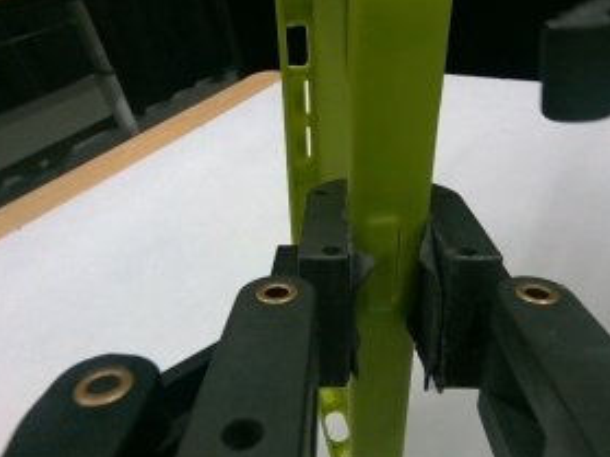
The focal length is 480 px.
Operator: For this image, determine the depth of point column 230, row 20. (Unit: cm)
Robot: ~140.4 centimetres
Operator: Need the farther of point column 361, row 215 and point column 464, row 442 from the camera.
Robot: Point column 464, row 442
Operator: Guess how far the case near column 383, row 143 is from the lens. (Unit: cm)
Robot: ~8.0 centimetres
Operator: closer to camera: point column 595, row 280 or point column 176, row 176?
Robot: Point column 595, row 280
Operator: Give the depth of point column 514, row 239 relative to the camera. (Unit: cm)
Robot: ~29.1 centimetres
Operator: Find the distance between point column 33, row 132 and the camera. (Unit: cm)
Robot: ~165.9 centimetres
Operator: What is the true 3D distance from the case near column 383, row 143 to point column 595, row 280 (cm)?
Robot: ~23.2 centimetres
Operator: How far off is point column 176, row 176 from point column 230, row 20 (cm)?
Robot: ~111.9 centimetres
